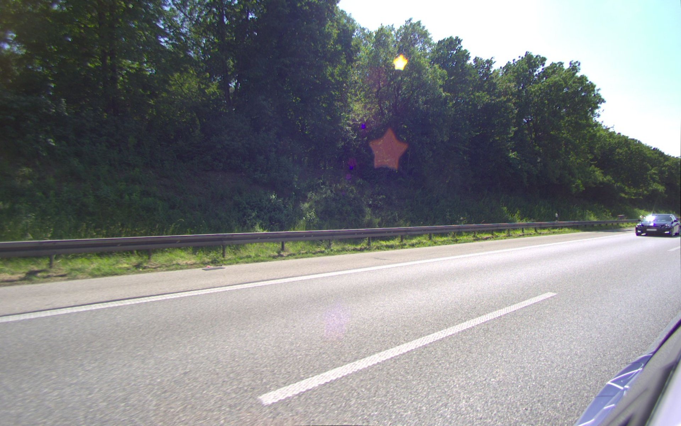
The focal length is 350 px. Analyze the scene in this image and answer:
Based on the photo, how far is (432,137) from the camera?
2598 cm

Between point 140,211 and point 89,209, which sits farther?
point 140,211

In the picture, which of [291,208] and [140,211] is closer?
[140,211]

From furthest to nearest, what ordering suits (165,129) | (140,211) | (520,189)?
(520,189)
(165,129)
(140,211)

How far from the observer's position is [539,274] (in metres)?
8.17

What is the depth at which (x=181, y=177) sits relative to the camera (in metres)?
15.6

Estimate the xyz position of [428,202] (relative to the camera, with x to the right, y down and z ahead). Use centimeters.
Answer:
(647, -42, 2461)

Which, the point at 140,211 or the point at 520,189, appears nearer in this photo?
the point at 140,211

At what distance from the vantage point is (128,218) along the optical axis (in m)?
12.2

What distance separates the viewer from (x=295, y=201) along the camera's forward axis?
710 inches

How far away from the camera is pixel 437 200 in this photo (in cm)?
2516

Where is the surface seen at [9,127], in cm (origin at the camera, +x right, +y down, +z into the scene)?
(-1283, -308, 1385)

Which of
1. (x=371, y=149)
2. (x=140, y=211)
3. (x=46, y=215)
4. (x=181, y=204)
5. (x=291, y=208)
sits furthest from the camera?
(x=371, y=149)

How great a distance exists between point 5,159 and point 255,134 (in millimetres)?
10210

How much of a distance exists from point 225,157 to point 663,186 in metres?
94.4

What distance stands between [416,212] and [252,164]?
34.4ft

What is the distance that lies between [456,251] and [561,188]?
136 feet

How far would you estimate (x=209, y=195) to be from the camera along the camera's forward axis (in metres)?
15.4

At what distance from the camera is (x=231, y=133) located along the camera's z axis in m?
18.7

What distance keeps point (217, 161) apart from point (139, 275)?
11308 mm

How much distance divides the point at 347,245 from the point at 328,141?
1199 centimetres

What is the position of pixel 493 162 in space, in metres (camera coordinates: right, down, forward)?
(14.96, -4.20, 33.37)

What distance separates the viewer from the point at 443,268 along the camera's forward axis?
9073 millimetres
